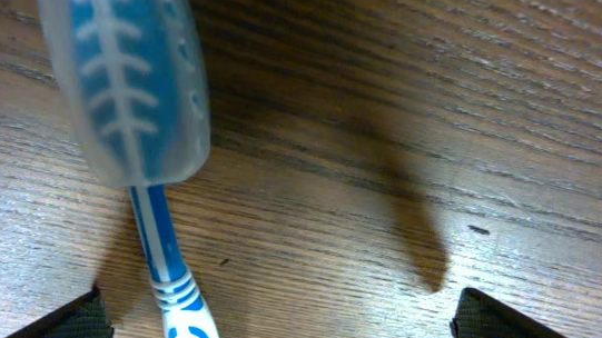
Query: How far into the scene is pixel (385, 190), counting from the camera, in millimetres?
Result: 86 millimetres
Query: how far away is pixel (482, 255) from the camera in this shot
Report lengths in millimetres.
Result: 97 millimetres
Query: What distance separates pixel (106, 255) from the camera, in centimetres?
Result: 9 centimetres
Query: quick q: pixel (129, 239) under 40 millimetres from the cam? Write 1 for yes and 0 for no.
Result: 0
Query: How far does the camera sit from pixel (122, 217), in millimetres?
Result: 83 millimetres
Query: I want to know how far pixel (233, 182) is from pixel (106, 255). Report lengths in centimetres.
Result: 4 centimetres
